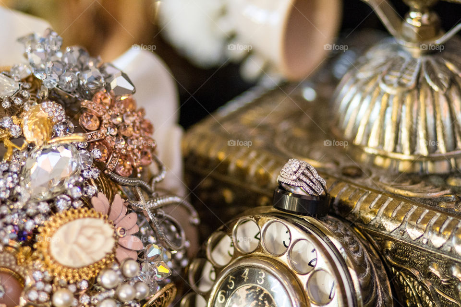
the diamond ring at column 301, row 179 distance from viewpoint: 9.5 inches
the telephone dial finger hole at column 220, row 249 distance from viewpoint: 10.3 inches
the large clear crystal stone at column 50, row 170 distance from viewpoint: 8.6 inches
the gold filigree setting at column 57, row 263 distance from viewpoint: 8.6 inches
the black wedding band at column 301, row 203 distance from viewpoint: 9.4 inches
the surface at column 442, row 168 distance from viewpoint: 10.9 inches
